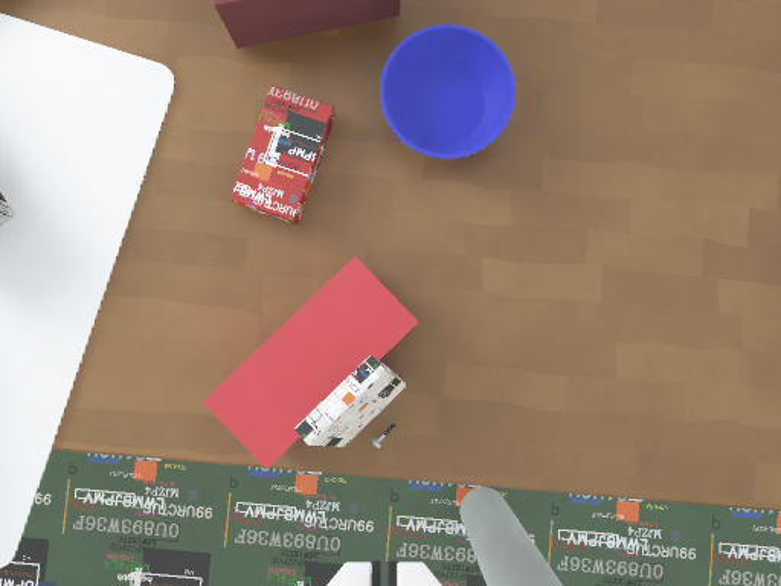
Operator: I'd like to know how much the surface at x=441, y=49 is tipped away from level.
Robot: 54 deg
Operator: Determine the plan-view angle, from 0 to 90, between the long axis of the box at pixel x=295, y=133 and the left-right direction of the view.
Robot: 71 deg
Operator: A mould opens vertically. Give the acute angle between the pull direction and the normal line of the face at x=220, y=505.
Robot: 0 deg
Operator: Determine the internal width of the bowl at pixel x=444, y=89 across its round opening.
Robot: 80 mm
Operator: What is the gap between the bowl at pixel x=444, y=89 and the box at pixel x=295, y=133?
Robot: 32 mm
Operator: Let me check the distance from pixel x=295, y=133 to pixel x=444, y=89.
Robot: 103 mm
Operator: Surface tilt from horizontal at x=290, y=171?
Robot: 0 deg
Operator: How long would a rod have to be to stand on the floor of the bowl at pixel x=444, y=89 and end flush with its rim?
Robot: 24 mm
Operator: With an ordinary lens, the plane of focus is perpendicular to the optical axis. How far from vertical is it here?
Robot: 87 deg
